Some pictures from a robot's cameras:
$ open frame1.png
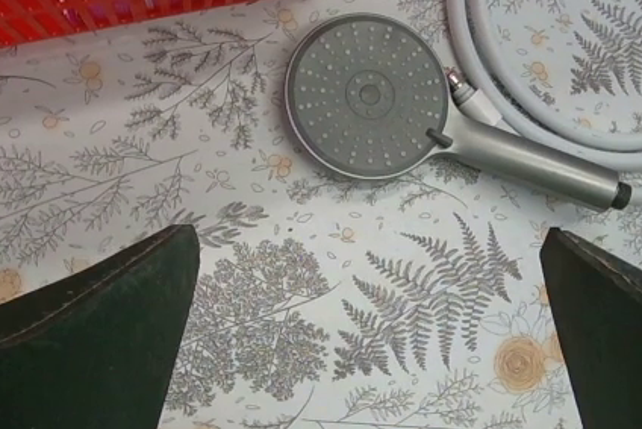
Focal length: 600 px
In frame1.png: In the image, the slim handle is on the right.
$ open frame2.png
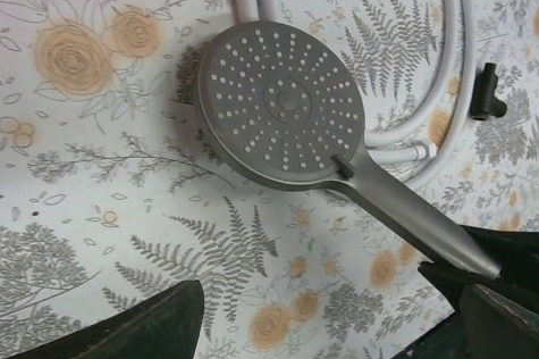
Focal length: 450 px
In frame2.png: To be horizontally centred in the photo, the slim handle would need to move left.
